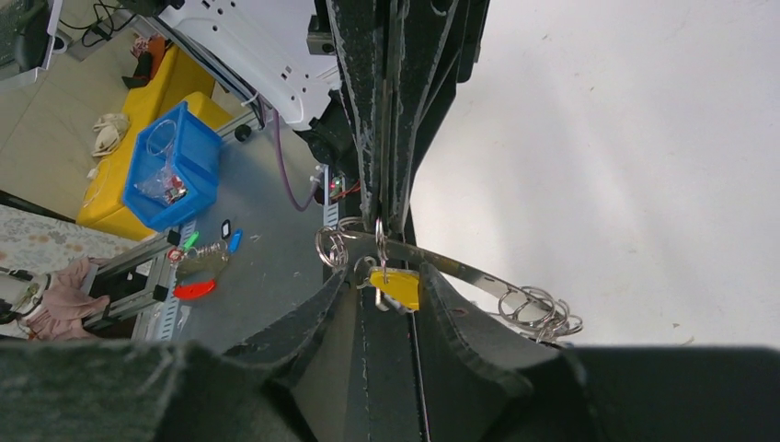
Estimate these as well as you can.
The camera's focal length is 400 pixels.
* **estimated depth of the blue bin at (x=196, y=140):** 85.0 cm
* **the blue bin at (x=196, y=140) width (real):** 24.5 cm
